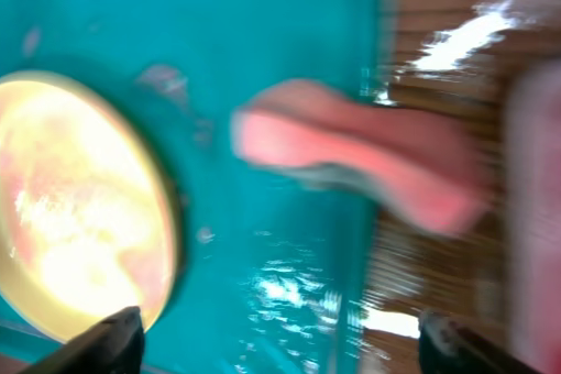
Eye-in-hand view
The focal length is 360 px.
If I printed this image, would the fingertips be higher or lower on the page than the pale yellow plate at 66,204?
Lower.
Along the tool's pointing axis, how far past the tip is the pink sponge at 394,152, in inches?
~2.8 in.
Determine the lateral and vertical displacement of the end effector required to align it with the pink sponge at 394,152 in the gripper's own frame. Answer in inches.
Right: 1.9 in / up: 1.0 in.
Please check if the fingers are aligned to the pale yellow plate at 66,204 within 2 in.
Nope.
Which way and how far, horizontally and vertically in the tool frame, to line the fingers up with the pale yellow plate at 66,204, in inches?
Left: 6.0 in / down: 1.5 in.
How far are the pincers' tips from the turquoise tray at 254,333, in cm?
~14.5 cm.
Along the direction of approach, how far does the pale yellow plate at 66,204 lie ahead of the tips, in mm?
~153 mm.
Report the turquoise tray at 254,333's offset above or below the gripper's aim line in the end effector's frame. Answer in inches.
Down: 4.1 in.
